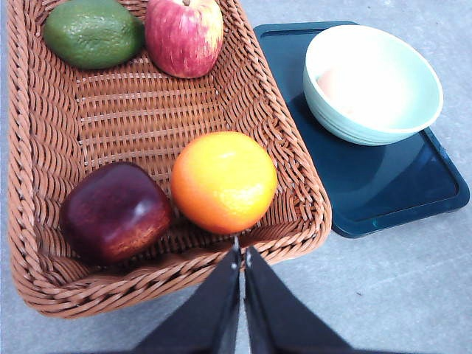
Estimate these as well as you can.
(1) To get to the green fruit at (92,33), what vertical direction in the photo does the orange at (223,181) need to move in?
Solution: up
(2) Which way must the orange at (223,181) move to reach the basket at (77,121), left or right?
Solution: left
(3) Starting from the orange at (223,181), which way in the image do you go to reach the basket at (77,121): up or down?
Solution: up
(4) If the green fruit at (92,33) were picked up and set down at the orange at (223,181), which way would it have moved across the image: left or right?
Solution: right
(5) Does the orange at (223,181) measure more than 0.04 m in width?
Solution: yes
